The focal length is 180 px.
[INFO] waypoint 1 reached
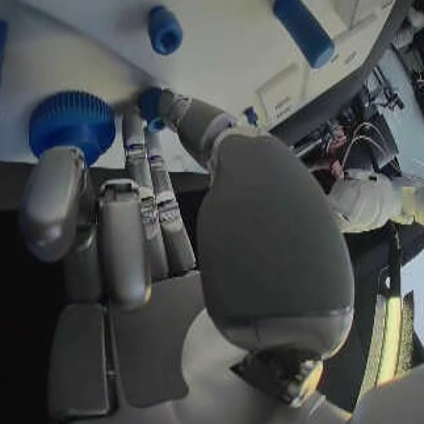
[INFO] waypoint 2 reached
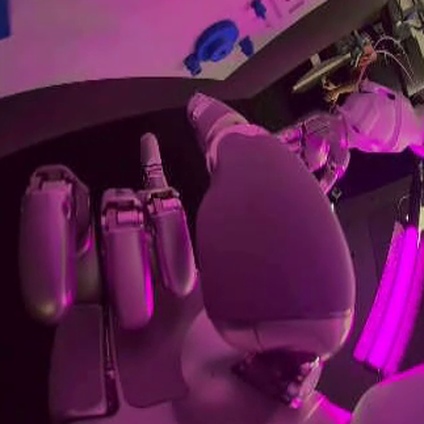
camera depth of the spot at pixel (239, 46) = 23 centimeters
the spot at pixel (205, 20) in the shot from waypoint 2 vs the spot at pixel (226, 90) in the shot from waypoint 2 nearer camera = the spot at pixel (205, 20) in the shot from waypoint 2
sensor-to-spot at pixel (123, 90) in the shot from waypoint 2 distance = 19 centimeters
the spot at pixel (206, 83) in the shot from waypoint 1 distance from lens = 12 centimeters
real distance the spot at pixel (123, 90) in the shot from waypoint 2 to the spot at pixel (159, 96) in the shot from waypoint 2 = 9 centimeters
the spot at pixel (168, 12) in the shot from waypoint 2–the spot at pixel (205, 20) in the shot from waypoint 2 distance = 5 centimeters
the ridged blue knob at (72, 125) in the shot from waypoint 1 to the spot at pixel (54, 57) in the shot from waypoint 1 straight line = 4 centimeters
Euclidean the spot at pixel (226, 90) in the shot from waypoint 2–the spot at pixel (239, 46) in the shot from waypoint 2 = 22 centimeters
